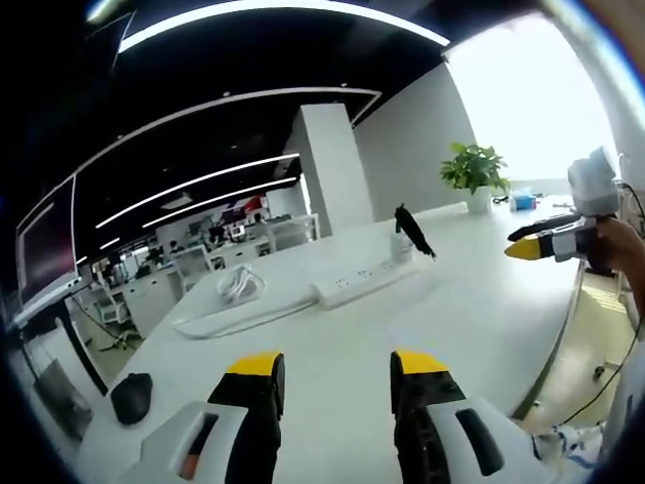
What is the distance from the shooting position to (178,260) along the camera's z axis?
2.081 metres

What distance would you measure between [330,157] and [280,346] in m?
3.386

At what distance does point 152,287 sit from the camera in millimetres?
1938

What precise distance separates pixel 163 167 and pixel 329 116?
3420mm

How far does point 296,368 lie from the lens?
0.679 ft

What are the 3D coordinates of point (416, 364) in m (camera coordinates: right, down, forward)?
(0.042, 0.055, 0.079)

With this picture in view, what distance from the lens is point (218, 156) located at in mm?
3949

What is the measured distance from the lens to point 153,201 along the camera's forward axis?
4041mm

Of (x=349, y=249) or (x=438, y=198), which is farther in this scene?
(x=438, y=198)

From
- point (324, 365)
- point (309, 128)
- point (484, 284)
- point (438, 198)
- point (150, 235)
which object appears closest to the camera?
point (324, 365)

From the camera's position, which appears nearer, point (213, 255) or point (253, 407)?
point (253, 407)

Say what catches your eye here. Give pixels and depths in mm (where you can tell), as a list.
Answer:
- black mouse (130, 396)
- potted plant (474, 170): 778 mm
- black coiled cable (412, 232)
- white desk (476, 314): 203 mm
- long white power strip (361, 279): 354 mm
- monitor (45, 247)

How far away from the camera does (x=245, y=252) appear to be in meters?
2.364

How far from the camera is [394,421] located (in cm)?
11.2

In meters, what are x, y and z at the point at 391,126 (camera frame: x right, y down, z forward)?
(1.070, -1.860, 2.991)

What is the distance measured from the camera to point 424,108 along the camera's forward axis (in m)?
2.318

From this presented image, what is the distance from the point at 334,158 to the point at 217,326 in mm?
3349

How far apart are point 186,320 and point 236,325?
16.1 centimetres
